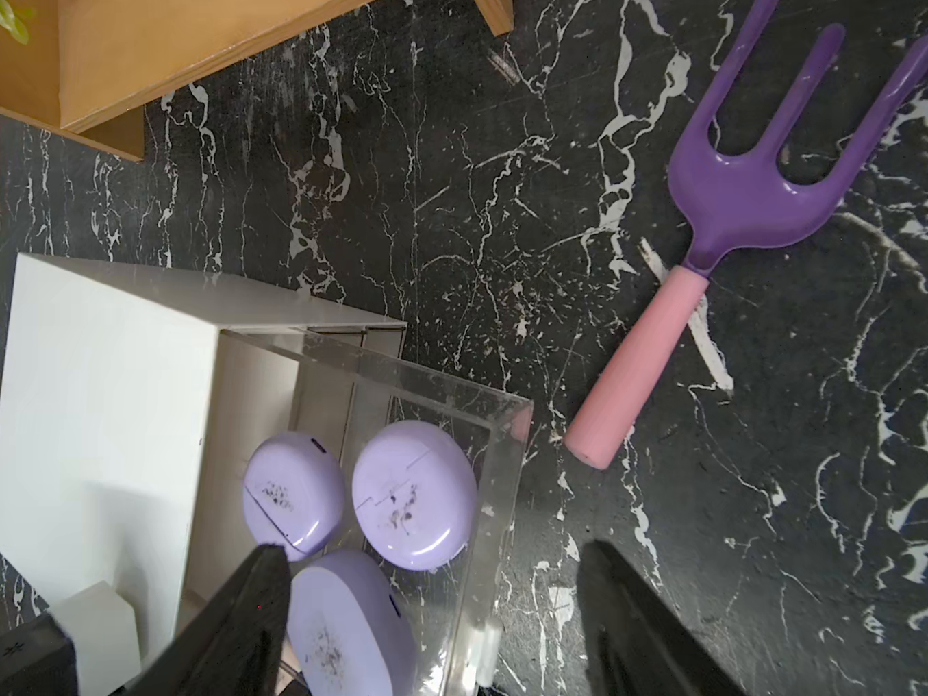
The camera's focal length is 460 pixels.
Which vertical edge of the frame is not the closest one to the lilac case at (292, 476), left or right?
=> right
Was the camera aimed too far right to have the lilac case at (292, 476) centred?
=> yes
